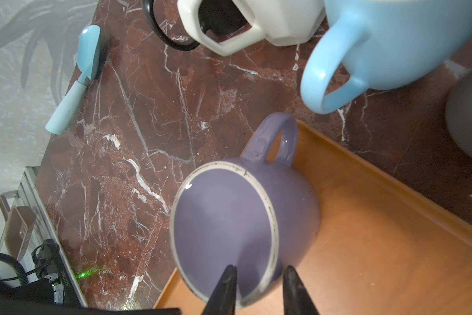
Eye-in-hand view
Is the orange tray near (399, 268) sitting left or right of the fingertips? right
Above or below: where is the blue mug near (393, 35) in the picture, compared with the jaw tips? Above
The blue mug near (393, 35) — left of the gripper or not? Nope
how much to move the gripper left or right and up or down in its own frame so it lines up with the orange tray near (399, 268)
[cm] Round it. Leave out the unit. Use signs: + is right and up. [10, -4]
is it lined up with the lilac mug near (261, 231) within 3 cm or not Yep
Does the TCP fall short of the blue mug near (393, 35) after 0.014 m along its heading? Yep
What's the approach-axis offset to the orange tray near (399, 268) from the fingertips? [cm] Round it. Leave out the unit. 3
